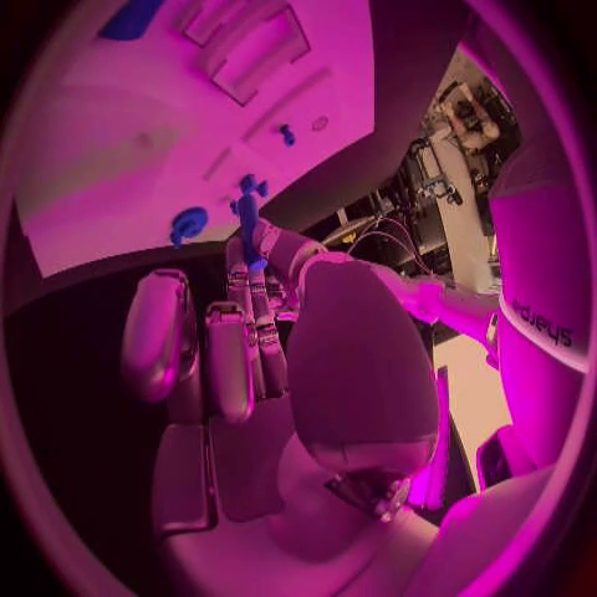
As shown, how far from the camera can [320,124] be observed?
0.172m

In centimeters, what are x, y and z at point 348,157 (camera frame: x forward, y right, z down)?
(28.8, 11.3, -23.2)

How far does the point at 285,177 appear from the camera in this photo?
270 millimetres

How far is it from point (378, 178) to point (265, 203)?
1.323ft

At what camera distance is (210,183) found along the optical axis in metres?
0.191

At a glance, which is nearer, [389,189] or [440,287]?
[440,287]

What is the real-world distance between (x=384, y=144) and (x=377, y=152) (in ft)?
0.081

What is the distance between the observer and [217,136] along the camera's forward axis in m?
0.131

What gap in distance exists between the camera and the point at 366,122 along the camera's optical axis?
19.5cm

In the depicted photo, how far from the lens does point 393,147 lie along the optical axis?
11.64 inches

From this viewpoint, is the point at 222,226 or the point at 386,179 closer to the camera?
the point at 222,226

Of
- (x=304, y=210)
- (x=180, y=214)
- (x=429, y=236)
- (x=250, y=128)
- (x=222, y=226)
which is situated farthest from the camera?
(x=429, y=236)

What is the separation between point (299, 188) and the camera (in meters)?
0.346

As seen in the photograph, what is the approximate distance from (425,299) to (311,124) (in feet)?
1.502

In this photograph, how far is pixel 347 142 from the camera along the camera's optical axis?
0.777ft

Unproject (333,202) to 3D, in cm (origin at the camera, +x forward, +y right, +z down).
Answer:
(54.1, 14.0, -26.9)

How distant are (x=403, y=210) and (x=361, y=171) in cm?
29.8

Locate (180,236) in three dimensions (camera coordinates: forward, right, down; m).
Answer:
(0.243, -0.195, -0.084)

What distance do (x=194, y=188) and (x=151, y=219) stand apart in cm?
7.5

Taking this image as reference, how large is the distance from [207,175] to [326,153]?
0.651 ft

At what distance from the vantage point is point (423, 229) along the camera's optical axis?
1.136m

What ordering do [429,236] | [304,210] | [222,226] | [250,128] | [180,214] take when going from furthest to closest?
[429,236]
[304,210]
[222,226]
[180,214]
[250,128]
